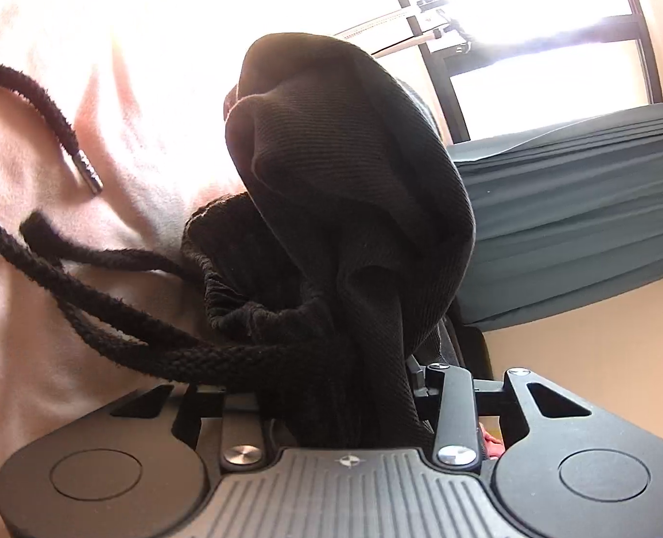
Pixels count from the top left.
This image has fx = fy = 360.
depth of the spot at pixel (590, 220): 65 in
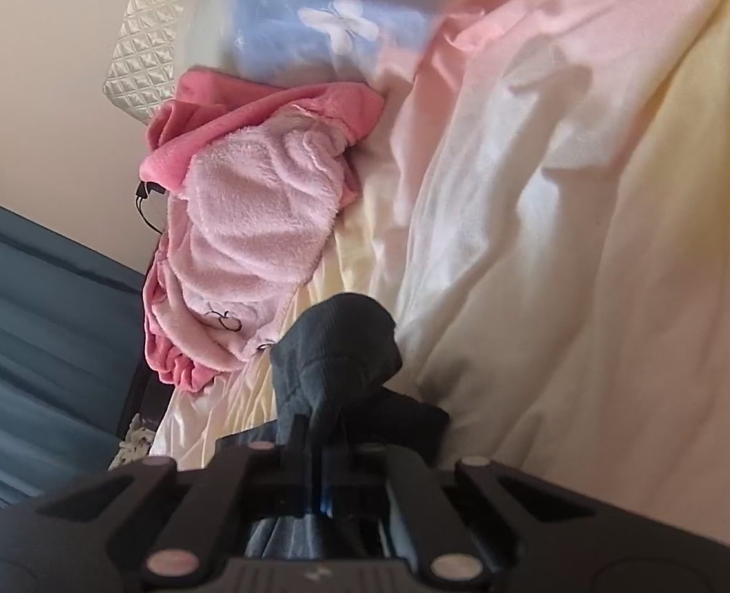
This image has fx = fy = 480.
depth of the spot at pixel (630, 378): 6 in
